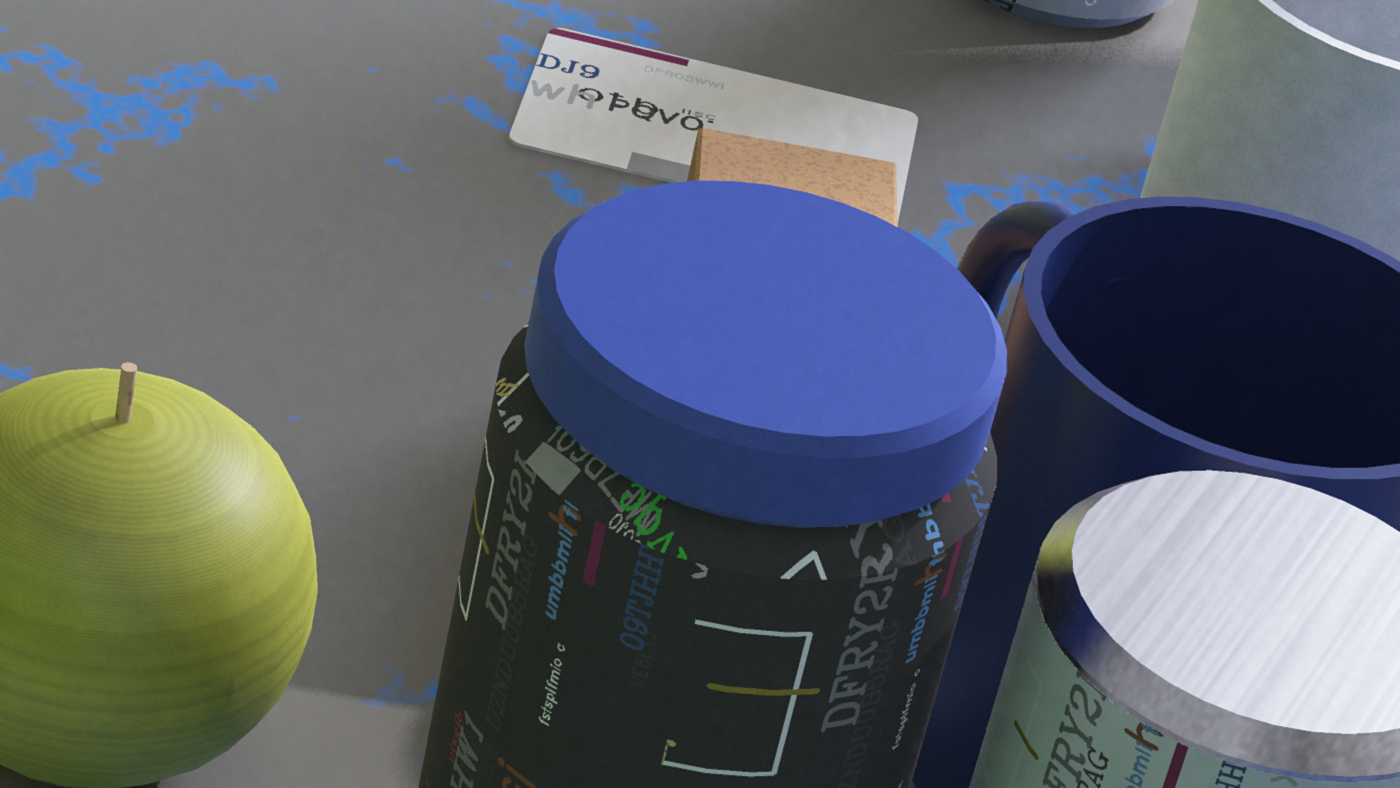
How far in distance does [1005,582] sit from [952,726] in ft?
0.11

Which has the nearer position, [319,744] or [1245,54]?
[319,744]

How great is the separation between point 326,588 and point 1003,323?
0.596 feet

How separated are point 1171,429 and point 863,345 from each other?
0.343 ft

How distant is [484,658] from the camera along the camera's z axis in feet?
1.77

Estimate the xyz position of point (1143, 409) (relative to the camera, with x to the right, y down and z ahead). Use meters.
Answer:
(0.080, 0.003, 0.697)

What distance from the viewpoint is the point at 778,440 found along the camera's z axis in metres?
0.50

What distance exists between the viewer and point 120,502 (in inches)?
23.77

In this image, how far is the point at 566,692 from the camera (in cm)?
52.9

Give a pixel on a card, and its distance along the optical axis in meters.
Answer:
[682, 95], 0.863 meters

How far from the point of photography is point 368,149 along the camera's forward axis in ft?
2.69

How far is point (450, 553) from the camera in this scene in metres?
0.71

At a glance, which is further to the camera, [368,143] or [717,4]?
[717,4]

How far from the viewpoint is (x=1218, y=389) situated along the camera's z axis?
0.69m

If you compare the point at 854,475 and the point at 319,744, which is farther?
the point at 319,744

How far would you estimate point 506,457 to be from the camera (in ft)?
1.73

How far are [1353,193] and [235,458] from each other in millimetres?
270

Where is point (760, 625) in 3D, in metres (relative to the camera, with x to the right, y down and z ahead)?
(0.008, 0.031, 0.514)
